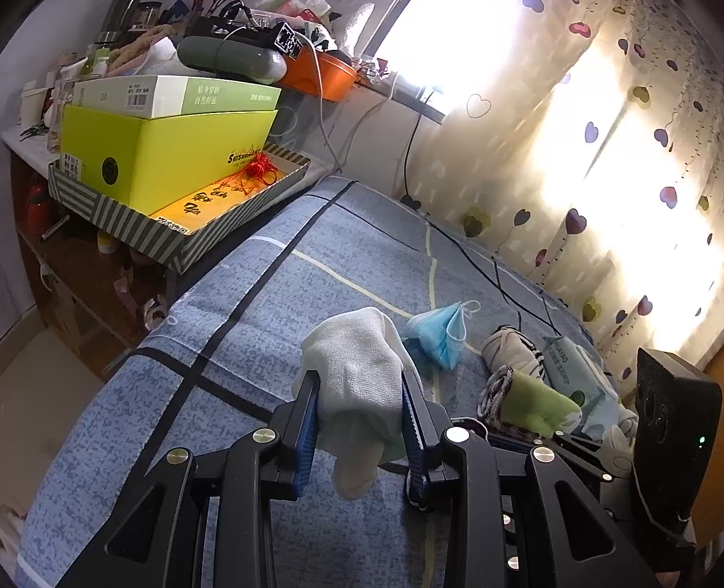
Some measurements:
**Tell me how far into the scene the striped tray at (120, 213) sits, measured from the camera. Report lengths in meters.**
0.165

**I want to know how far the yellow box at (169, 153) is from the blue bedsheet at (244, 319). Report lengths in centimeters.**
16.5

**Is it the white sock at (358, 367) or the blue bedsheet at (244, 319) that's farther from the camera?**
blue bedsheet

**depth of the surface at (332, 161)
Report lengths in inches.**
24.6

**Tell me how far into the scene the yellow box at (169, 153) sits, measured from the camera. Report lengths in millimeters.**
189

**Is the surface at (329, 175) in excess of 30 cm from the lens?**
yes

